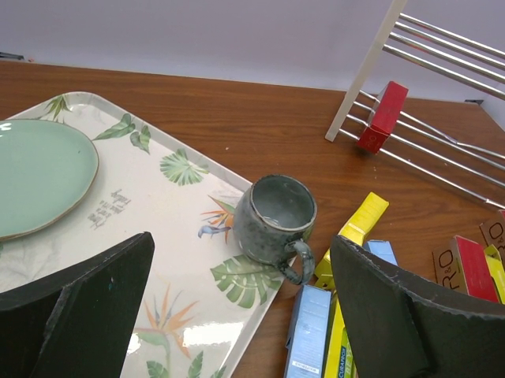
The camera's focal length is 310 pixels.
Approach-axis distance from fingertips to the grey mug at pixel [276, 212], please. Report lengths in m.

0.174 m from the fingertips.

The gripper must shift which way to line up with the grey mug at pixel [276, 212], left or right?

Right, that's it.

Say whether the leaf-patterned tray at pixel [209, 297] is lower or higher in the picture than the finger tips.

In the picture, the leaf-patterned tray at pixel [209, 297] appears lower than the finger tips.

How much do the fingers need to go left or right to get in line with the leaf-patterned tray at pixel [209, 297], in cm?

Roughly 4.6 cm to the left for the leaf-patterned tray at pixel [209, 297].

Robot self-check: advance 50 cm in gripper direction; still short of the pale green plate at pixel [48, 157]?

no

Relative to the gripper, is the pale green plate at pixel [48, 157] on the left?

yes

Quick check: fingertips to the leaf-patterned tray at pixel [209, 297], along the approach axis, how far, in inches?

The leaf-patterned tray at pixel [209, 297]: 2.5 in.

